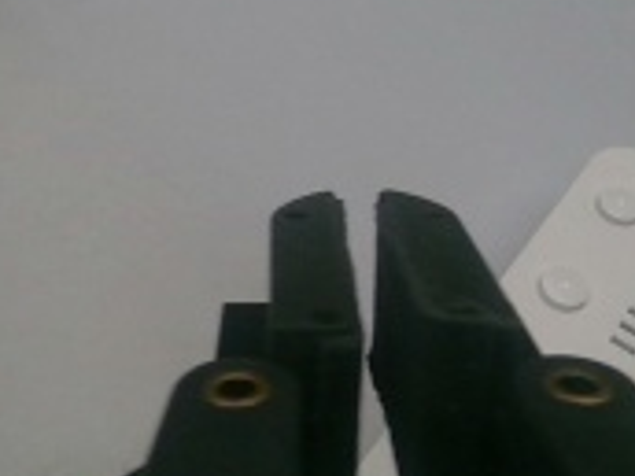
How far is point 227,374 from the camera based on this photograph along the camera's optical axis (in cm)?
7.1

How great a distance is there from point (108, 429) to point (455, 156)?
0.554 ft

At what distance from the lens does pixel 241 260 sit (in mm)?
280

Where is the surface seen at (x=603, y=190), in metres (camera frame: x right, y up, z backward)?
(0.094, 0.016, -0.270)

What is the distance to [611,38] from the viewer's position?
0.377 metres

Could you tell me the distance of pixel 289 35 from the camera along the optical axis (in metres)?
0.359

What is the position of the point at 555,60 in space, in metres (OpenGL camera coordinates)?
(0.106, 0.080, -0.364)

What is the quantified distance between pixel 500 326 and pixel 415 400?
11mm

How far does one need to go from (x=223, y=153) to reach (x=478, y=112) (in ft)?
0.358

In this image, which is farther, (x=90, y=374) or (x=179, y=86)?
(x=179, y=86)

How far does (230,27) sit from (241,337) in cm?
29.5

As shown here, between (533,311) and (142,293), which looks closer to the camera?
(533,311)

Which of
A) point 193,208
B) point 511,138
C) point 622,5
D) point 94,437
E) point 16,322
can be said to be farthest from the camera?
point 622,5

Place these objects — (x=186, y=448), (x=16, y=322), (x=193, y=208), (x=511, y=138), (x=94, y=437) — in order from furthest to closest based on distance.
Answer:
(x=511, y=138), (x=193, y=208), (x=16, y=322), (x=94, y=437), (x=186, y=448)

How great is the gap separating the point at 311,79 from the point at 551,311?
0.154 metres

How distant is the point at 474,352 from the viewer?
75 mm

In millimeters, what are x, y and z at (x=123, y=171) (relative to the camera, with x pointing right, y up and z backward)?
(-74, 25, -300)

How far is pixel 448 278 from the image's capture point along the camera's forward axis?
0.272 feet

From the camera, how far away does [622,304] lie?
24.3 centimetres

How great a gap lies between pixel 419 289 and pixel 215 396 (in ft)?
0.077

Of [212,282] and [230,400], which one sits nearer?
[230,400]

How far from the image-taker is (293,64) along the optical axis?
347 mm

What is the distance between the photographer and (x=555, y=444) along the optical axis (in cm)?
6.4
